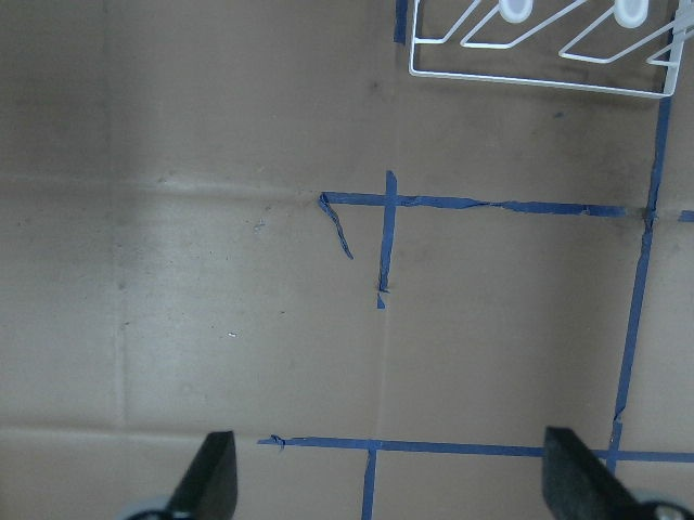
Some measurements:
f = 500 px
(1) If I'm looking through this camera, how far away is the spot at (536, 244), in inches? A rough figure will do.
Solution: 18 inches
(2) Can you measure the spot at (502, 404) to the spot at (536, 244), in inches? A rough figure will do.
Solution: 6 inches
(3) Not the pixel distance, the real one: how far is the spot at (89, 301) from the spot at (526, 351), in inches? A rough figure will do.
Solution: 16 inches
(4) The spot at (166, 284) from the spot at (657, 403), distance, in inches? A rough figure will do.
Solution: 19 inches
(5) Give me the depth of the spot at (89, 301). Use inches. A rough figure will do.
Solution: 19 inches
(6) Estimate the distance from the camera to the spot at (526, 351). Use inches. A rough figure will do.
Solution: 19 inches
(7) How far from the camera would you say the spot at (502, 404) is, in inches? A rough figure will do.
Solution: 19 inches
